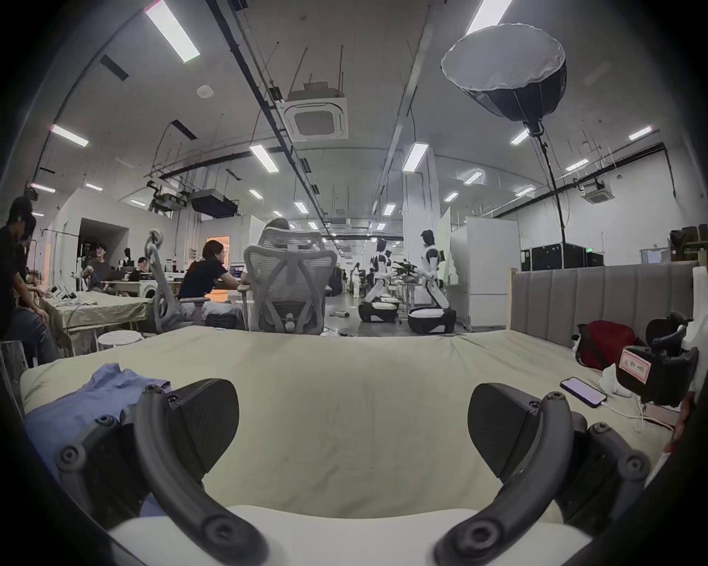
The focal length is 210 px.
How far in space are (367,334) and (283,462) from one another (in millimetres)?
2680

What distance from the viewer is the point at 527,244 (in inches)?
217.95

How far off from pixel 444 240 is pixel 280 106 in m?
3.541

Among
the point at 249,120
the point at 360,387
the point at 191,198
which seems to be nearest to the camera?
the point at 360,387

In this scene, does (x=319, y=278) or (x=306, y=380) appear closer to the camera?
(x=306, y=380)

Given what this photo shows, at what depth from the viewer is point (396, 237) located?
23.548 ft

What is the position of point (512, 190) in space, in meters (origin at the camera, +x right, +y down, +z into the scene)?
(5.883, -3.483, 5.902)

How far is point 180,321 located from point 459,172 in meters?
7.950

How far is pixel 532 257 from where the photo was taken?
130.87 inches

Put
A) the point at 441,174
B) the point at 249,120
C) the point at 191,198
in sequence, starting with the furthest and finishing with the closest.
the point at 441,174
the point at 191,198
the point at 249,120

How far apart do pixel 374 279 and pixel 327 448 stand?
3.643 m

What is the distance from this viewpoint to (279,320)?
3.669ft

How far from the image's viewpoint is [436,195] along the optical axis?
18.491ft

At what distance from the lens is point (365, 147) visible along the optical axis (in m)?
5.454

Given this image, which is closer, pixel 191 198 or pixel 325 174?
pixel 191 198

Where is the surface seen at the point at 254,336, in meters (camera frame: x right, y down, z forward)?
(-0.499, 0.265, 0.951)

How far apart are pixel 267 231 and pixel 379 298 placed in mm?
3379

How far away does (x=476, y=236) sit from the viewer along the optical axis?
2799 mm

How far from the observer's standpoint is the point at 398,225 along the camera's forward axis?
24.661ft

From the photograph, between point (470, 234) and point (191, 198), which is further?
point (191, 198)

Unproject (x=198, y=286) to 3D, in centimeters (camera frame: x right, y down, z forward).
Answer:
(-128.8, 2.2, 142.1)

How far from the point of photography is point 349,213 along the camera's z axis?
836.9 centimetres

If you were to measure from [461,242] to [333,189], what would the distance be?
578.6 centimetres
